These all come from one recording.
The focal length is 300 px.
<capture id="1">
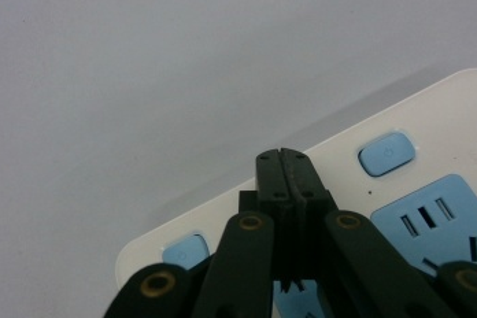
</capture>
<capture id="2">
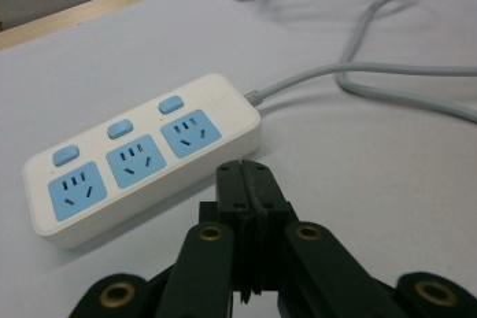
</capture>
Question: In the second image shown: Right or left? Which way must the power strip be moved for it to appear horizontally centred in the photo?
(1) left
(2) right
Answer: (2)

